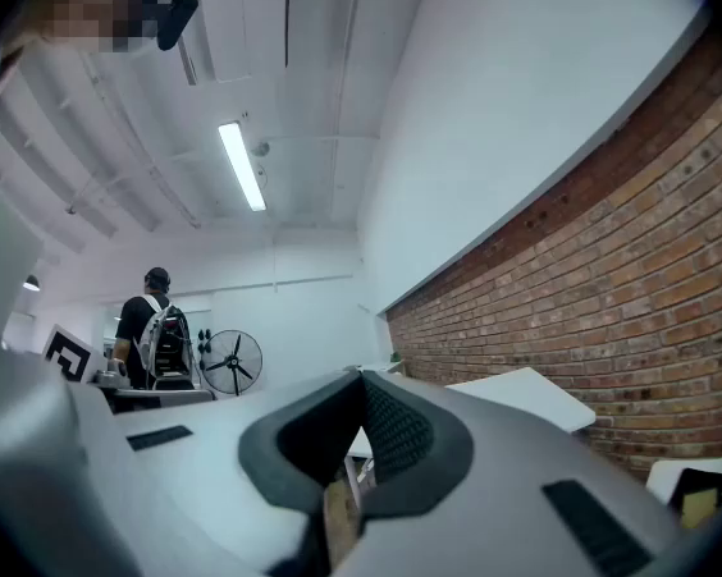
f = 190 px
(1) Point [421, 275] — depth?
Solution: 1.43 m.
(2) Compute the depth of point [483, 227] in camera coordinates.
Solution: 0.79 m.
(3) how about point [383, 155], is it farther than 3 m from the camera
Solution: No.
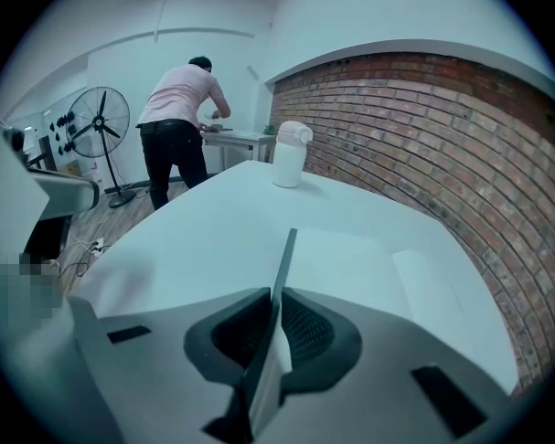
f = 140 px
(4) Point [190, 234] — depth?
Solution: 0.16 m.
(5) Compute the depth of point [294, 164] in camera coordinates.
Solution: 0.28 m.
(6) how about point [196, 224], is it farther than 0.13 m from the camera
Solution: Yes.
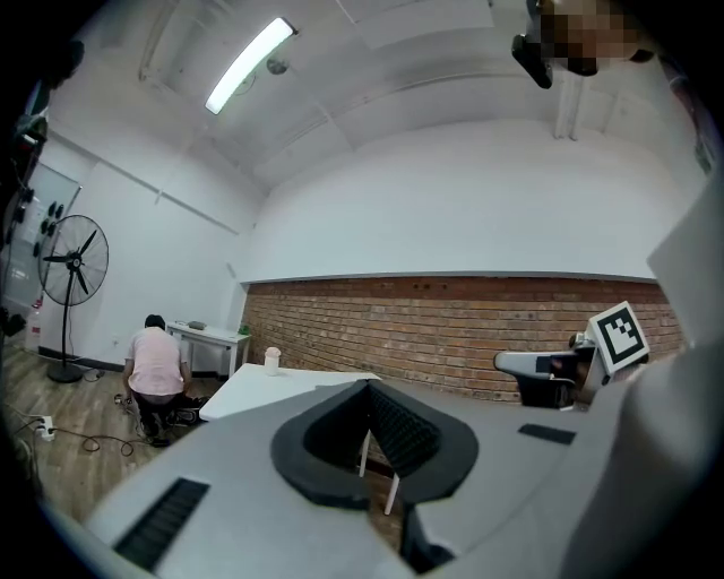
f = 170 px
(7) Point [377, 277] — depth?
Solution: 1.22 m.
(8) Compute the depth of point [244, 293] in camera coordinates.
Solution: 2.24 m.
(9) how about point [240, 238], is it farther than 1.1 m from the camera
Solution: Yes.
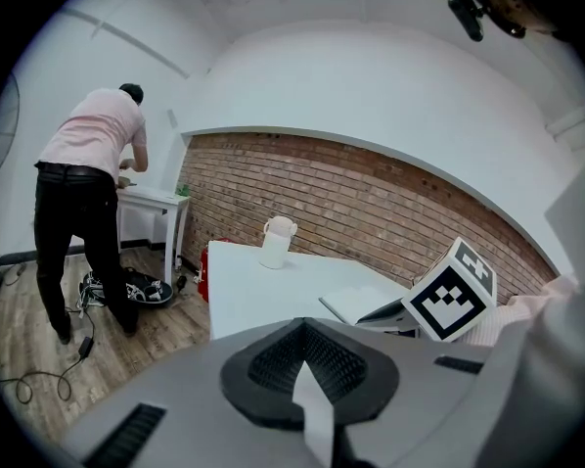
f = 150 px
(10) Point [174, 190] — depth?
Solution: 1.53 m.
(11) Compute the depth of point [305, 155] in camera coordinates.
Solution: 0.97 m.
(12) how about point [214, 188], is it farther than 0.5 m from the camera
Solution: Yes.
